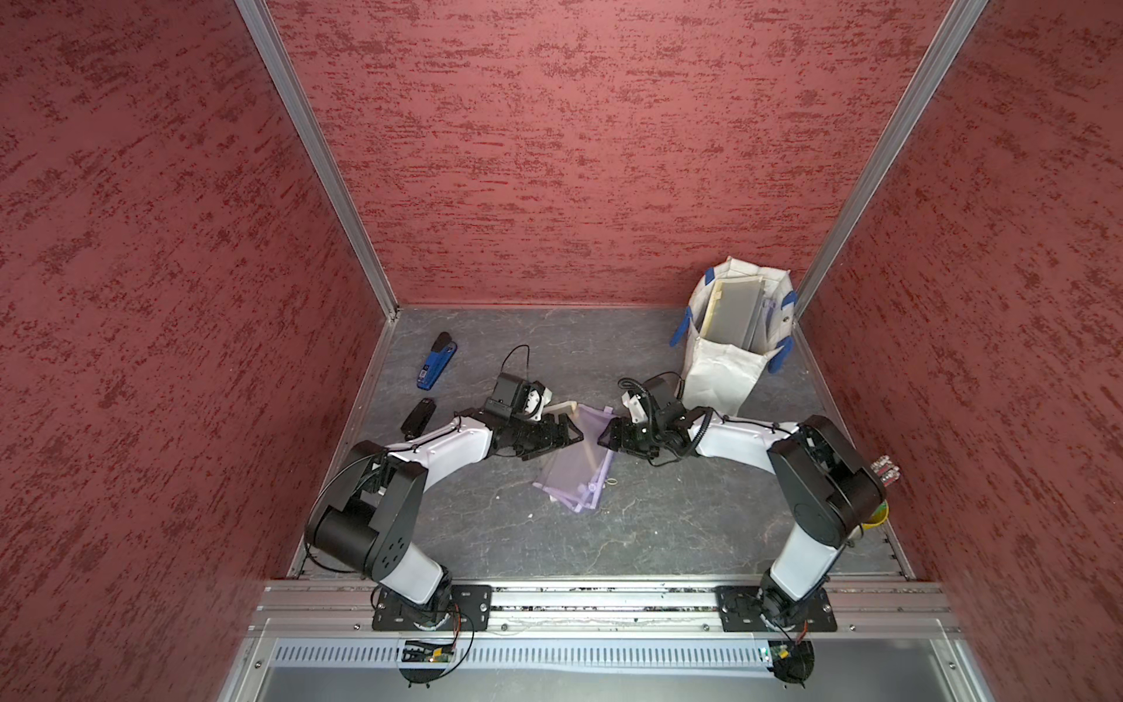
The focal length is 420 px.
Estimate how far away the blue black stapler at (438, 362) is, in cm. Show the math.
Endpoints: (425, 389), (450, 335)
Real span ≈ 15.4 cm
Span in the image = √((450 - 425)² + (389 - 335)²) = 60 px
Distance = focal length · real span / span in the image = 420 · 15.4 / 60 = 107.8 cm
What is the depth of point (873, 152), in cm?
91.1
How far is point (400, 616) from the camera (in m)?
0.742
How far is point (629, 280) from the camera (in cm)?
118.3
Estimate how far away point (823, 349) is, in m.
1.145
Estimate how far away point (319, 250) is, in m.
0.926
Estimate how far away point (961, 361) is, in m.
0.737
